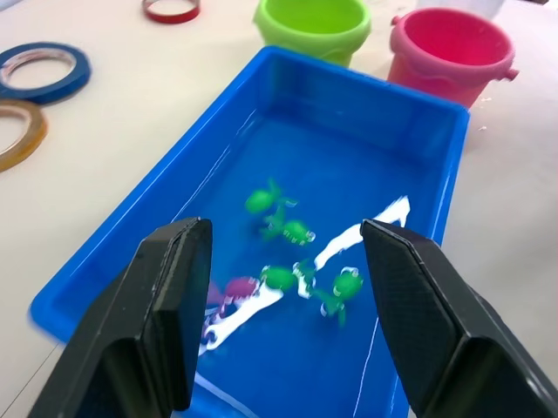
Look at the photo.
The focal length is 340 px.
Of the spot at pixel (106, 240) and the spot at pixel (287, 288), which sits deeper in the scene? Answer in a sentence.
The spot at pixel (287, 288) is deeper.
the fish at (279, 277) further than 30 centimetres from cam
No.
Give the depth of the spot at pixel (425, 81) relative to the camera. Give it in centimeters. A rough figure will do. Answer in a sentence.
Its depth is about 32 centimetres.
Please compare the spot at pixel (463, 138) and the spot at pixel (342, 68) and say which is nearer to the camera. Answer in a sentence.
Pretty sure it's the spot at pixel (463, 138).
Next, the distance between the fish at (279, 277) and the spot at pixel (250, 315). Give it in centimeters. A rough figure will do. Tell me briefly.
About 3 centimetres, straight-line.
